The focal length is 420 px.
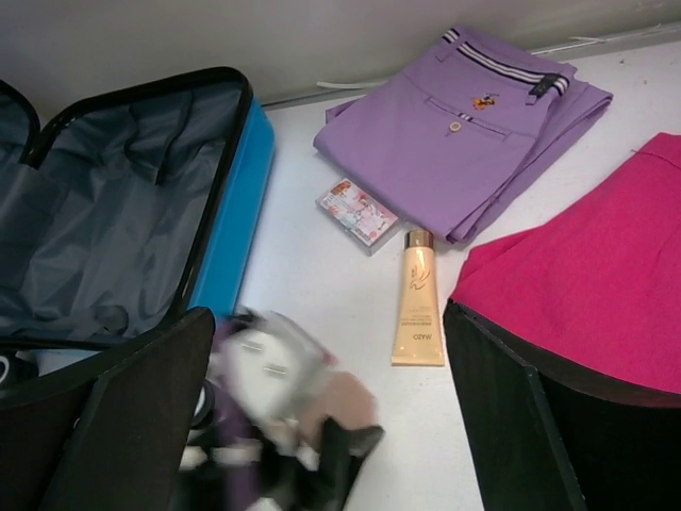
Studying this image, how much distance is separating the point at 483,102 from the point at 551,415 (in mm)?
536

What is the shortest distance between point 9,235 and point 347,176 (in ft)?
1.71

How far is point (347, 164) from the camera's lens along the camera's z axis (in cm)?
56.0

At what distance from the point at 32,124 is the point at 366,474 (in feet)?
2.48

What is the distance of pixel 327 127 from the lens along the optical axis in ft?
1.95

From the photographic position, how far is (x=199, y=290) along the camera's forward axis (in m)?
0.45

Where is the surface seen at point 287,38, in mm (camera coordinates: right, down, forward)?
(-84, -338, 642)

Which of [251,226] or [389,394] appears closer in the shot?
[389,394]

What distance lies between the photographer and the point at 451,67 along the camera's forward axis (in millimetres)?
580

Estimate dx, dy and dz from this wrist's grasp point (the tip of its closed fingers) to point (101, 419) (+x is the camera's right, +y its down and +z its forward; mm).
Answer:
(-41, 12, -69)

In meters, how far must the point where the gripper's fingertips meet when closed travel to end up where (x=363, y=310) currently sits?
0.33

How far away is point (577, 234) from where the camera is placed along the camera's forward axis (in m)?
0.41

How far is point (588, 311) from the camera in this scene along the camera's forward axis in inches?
14.69

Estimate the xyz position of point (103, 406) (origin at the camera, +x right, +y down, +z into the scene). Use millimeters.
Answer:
(-47, 29, 81)

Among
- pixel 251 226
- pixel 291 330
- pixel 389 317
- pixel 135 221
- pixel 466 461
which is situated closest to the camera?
pixel 291 330

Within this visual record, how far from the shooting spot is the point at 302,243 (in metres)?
0.55

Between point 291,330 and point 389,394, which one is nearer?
point 291,330

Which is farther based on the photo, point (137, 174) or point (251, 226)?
point (137, 174)

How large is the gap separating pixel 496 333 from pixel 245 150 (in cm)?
49.3

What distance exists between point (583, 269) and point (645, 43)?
357 mm

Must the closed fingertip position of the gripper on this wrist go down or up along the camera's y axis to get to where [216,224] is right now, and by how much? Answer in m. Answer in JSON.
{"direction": "up", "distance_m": 0.059}

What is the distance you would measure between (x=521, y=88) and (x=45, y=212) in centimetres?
73.8

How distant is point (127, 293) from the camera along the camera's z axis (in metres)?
0.60

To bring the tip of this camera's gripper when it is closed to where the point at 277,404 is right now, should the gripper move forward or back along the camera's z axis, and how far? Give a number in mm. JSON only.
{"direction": "forward", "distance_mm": 66}

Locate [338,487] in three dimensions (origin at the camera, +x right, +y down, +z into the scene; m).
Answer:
(-0.002, 0.143, 0.261)

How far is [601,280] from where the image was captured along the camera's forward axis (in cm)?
38.2

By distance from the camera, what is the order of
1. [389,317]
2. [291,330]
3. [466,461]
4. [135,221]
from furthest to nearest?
[135,221] > [389,317] > [466,461] > [291,330]
